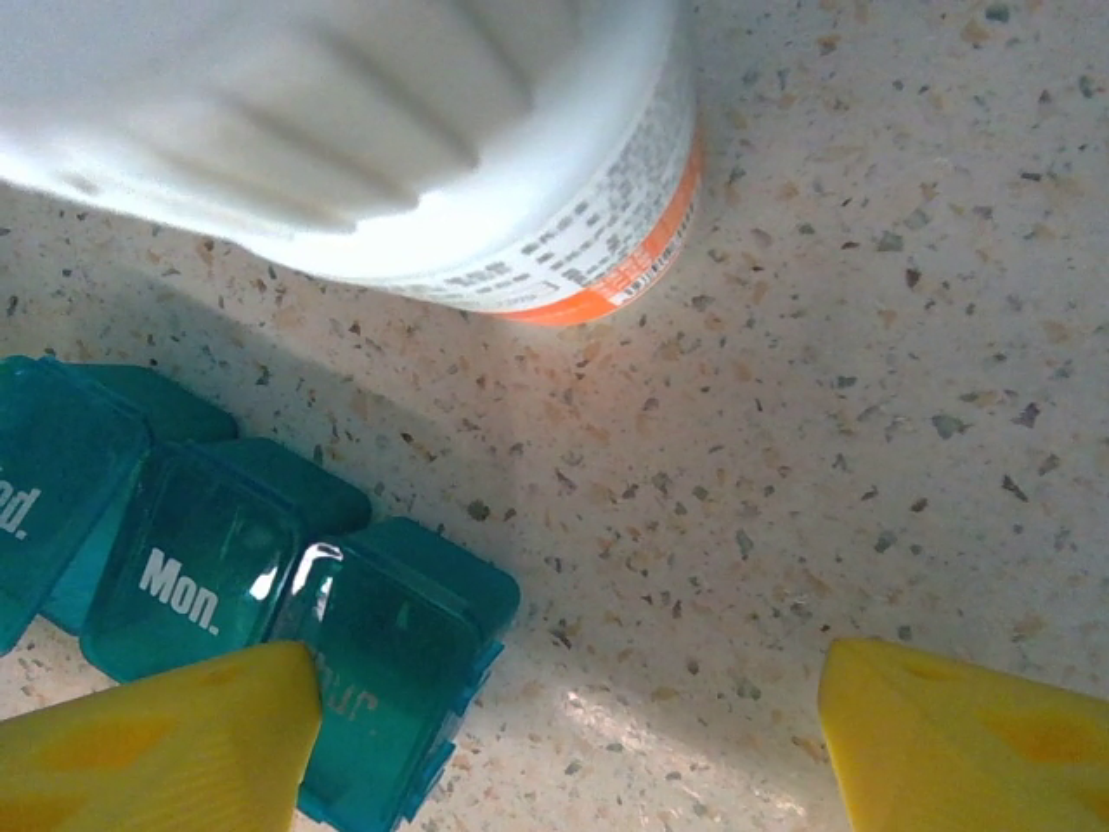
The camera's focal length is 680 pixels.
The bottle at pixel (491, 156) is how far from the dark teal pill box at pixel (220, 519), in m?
0.081 meters
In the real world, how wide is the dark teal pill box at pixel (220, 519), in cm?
2.8 centimeters
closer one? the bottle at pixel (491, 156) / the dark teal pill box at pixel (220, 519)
The bottle
